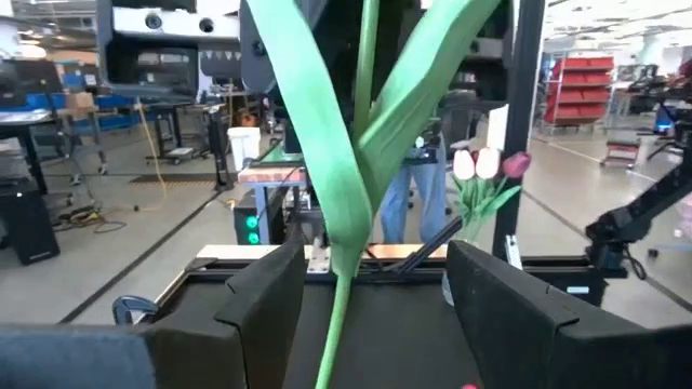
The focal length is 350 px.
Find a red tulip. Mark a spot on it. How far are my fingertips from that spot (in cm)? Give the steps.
Where the fingertips would meet: pixel (380, 258), depth: about 11.0 cm
Red tulip: pixel (515, 165), depth: about 54.9 cm
Forward = object depth - fingertip depth = 54.9 - 11.0 = 43.9 cm
Right of the fingertips: about 25.3 cm
Down from the fingertips: about -6.9 cm
Distance = sqrt(forward^2 + right^2 + down^2) = sqrt(43.9^2 + 25.3^2 + (-6.9)^2) = 51.1 cm
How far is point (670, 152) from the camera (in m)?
4.492
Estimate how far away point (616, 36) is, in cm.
455.8
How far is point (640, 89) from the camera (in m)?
4.616
